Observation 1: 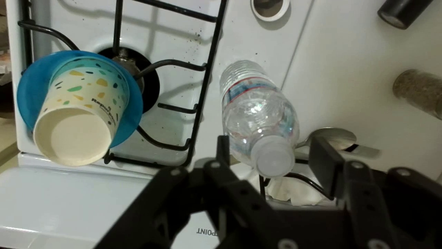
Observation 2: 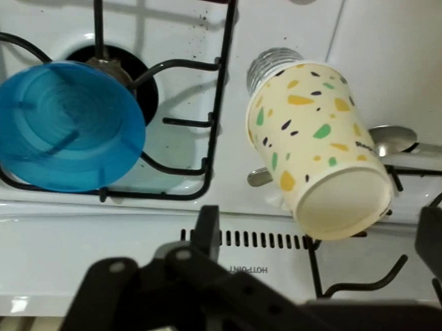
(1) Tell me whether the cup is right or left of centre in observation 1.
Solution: left
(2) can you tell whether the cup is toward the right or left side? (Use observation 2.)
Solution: right
